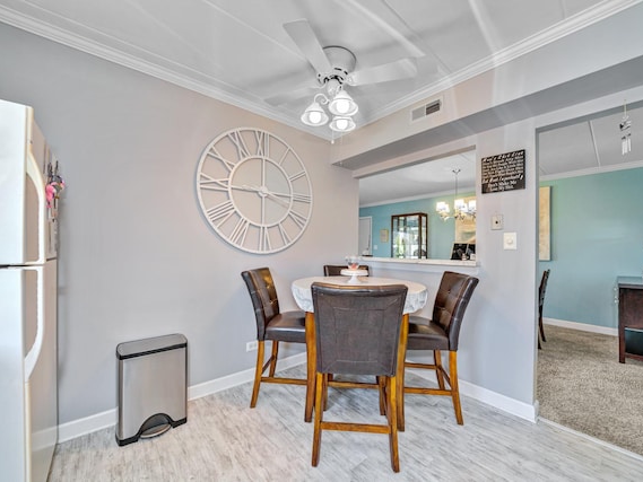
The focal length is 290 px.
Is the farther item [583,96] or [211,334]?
[211,334]

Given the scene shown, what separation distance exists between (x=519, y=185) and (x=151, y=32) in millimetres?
2731

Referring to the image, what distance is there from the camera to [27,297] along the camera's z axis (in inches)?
39.8

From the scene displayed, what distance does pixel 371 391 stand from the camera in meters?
2.45

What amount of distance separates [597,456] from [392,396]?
126 cm

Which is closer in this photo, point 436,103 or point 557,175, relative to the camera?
point 436,103

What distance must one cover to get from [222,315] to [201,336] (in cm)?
22

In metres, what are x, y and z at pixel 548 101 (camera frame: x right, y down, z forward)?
(1.50, -0.92, 1.87)

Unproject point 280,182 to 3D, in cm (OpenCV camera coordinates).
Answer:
(-40, -58, 282)

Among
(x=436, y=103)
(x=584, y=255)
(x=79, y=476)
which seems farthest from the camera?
(x=584, y=255)

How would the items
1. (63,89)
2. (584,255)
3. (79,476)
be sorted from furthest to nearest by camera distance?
(584,255) → (63,89) → (79,476)

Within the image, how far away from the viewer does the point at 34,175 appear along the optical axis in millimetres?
1048

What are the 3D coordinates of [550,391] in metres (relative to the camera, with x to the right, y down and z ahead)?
(1.96, 1.28, 2.42)

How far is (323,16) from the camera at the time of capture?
164 cm

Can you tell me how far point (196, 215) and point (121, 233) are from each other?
52 centimetres

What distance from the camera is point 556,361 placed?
310 cm

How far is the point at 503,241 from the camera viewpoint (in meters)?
2.23

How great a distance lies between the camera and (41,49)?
1740 mm

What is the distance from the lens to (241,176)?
2546mm

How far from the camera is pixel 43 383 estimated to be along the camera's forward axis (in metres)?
1.32

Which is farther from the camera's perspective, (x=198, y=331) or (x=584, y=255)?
(x=584, y=255)

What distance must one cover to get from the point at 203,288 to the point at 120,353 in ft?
2.34

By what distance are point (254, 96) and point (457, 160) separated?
308 centimetres
